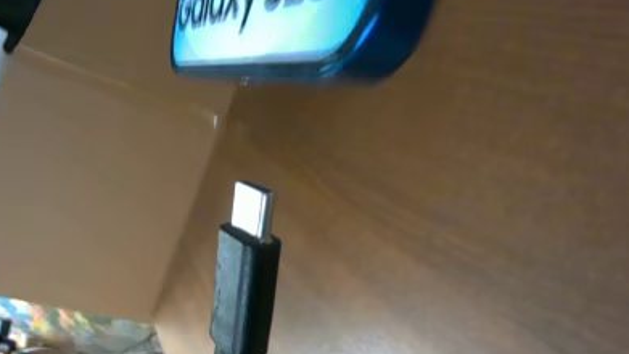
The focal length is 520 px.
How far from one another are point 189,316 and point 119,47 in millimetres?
427

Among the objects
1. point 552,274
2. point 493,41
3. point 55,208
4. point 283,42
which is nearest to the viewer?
point 283,42

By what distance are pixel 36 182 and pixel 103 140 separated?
127 mm

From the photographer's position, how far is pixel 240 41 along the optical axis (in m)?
0.08

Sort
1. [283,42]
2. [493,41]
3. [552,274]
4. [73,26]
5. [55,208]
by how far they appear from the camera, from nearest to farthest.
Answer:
[283,42] < [552,274] < [493,41] < [73,26] < [55,208]

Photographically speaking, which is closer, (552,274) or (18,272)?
(552,274)

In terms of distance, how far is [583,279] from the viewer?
12.92 inches

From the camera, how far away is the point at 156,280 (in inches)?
35.84

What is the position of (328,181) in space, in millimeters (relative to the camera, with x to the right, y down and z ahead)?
(14, 5, 572)

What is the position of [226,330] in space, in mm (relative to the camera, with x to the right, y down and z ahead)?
(-16, 27, 90)

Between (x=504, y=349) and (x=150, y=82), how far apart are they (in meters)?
0.65

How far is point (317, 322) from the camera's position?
516mm

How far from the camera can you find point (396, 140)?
50.2 centimetres

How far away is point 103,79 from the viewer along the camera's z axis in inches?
30.67

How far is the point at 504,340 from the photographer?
0.35 metres

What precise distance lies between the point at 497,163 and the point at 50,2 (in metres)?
0.65

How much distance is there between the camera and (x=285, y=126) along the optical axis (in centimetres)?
69.4

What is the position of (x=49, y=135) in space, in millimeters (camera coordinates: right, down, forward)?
(-412, -65, 766)

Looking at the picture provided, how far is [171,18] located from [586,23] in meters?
0.60

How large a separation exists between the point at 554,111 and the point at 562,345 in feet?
0.50

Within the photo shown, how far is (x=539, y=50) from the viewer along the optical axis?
403mm

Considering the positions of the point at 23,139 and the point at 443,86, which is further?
the point at 23,139

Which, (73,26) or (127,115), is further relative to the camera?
(127,115)
